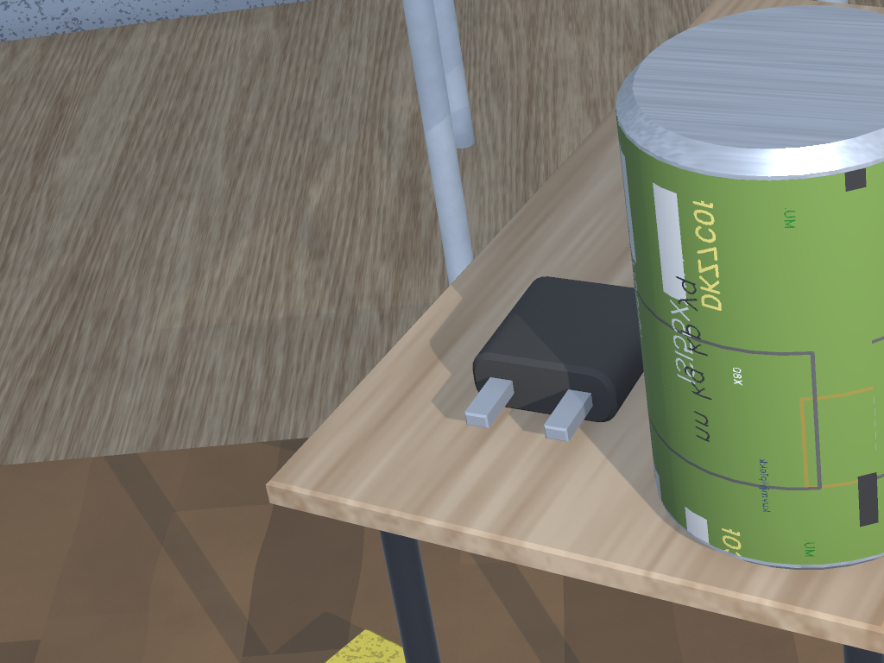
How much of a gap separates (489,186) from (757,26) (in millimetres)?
1911

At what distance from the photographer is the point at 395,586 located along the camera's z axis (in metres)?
0.581

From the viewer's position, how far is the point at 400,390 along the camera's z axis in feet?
1.869

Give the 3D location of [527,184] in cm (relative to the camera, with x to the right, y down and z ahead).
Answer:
(9.6, -16.4, 237.4)

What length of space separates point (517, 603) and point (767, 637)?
0.102 m

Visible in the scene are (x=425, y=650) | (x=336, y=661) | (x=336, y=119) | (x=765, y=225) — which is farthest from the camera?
(x=336, y=119)

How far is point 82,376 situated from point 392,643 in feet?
4.670

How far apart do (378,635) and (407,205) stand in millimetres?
1596

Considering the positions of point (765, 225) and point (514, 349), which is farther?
point (514, 349)

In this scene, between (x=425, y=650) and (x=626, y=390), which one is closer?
(x=626, y=390)

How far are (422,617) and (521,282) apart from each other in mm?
99

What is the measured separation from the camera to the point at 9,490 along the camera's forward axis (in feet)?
3.172

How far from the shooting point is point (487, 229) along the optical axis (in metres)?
2.304

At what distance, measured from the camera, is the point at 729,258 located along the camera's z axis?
44.1 centimetres

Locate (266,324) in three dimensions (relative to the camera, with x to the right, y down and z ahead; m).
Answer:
(-0.182, -0.008, 2.206)

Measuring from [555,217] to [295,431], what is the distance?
1.420 m

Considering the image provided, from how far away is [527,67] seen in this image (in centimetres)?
261.6

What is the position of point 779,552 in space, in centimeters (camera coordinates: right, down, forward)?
(7.6, 5.0, 48.0)

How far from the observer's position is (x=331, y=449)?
55.2 centimetres

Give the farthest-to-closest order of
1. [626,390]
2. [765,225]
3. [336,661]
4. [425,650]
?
[336,661] > [425,650] > [626,390] > [765,225]

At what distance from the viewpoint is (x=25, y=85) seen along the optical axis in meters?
2.778

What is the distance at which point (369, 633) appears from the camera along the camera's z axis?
2.624ft

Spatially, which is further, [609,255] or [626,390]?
[609,255]
